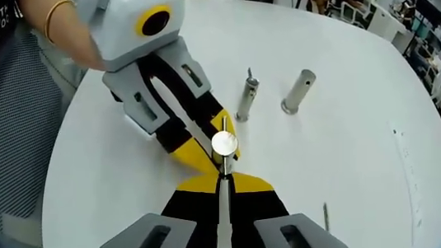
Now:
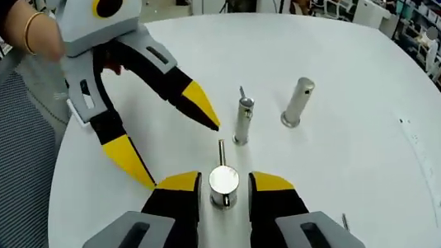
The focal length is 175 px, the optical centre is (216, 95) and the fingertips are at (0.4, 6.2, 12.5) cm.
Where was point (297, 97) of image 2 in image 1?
[298, 87]
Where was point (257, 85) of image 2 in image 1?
[264, 70]
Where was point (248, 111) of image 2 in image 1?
[253, 90]
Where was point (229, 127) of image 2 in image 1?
[233, 103]
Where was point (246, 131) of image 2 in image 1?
[248, 109]
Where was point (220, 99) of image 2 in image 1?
[228, 77]
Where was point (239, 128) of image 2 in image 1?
[242, 105]
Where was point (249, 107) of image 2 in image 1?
[254, 86]
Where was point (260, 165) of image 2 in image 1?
[256, 142]
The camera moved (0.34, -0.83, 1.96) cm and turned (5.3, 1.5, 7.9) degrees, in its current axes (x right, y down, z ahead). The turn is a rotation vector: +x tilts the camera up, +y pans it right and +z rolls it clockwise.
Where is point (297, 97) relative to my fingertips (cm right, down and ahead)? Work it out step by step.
In image 1: (298, 87)
Lens distortion: small
Without the rotation = (298, 87) rotated by (-5.3, -1.5, -7.9) degrees = (292, 92)
Parallax in x = 292 − 297 = -5 px, too small to triangulate
Depth ≈ 17.7 cm
Right of the camera ≈ 8.8 cm
Down from the camera ≈ 0.2 cm
Offset = (right, down, depth) − fingertips = (8.8, 0.2, 17.7) − (0.4, 6.2, 12.5) = (8.4, -6.0, 5.2) cm
Between the fingers? no
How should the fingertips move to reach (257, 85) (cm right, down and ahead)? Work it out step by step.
In image 1: (264, 70)
Lens distortion: small
Without the rotation = (264, 70) rotated by (-5.3, -1.5, -7.9) degrees = (256, 80)
Parallax in y = 80 − 85 = -5 px, too small to triangulate
Depth ≈ 26.0 cm
Right of the camera ≈ 6.2 cm
Down from the camera ≈ -1.6 cm
Offset = (right, down, depth) − fingertips = (6.2, -1.6, 26.0) − (0.4, 6.2, 12.5) = (5.8, -7.8, 13.5) cm
Between the fingers? no
